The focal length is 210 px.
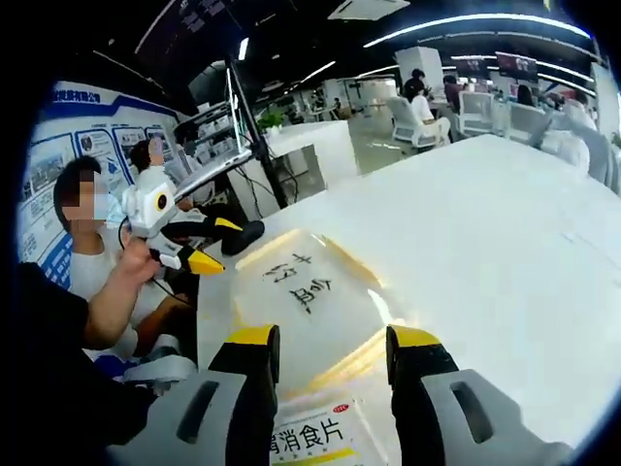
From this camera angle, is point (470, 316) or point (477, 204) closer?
point (470, 316)

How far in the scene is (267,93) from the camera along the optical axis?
3906mm

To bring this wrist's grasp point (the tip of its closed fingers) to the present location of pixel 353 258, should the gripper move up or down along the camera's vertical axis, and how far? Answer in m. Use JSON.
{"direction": "up", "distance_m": 0.029}

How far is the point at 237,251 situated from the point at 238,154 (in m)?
0.274

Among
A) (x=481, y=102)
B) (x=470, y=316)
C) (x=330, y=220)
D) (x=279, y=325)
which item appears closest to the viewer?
(x=470, y=316)

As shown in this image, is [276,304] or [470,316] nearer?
[470,316]

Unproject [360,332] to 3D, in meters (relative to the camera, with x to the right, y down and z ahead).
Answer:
(0.031, 0.101, 0.199)

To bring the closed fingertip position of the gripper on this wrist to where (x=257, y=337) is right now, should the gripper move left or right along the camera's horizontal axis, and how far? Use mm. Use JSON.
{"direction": "left", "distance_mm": 47}

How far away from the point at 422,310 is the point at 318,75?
5.538 metres

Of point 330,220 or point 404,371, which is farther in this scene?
point 330,220

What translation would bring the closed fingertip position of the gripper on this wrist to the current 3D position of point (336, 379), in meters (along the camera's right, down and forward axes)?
(-0.006, 0.071, 0.024)

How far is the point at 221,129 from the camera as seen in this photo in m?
3.153

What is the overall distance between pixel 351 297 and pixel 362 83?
5407mm

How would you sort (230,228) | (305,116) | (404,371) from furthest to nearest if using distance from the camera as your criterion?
(305,116), (230,228), (404,371)

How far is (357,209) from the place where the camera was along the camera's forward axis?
39.7 cm

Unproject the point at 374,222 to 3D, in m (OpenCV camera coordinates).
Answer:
(0.075, -0.025, 0.348)

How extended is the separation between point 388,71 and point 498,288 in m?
5.888

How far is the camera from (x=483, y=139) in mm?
638

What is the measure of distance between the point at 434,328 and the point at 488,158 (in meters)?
0.594

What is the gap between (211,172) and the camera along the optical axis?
0.445 metres

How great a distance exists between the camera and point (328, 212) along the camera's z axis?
0.413 meters

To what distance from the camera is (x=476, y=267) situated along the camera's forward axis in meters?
0.219

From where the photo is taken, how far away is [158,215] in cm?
22.5

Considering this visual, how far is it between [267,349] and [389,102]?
262.8 cm

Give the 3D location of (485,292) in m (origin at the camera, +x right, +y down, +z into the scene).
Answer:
(0.185, 0.066, 0.188)

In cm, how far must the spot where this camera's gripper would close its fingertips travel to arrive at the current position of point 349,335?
8.7

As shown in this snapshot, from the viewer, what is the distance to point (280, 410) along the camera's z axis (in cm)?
14.1
